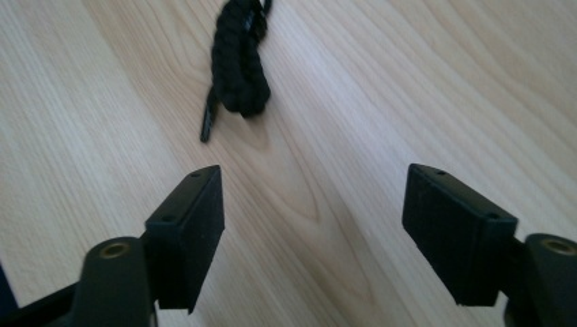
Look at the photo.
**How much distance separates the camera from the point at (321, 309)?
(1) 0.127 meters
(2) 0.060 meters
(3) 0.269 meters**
1

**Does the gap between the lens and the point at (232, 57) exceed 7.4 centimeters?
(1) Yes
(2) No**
1

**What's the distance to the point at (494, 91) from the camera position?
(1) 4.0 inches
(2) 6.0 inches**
2

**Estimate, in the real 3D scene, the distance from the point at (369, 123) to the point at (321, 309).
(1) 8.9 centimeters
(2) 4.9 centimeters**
1

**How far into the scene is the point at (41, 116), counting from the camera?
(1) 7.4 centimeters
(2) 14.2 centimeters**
2

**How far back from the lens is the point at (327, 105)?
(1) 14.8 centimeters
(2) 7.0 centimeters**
1

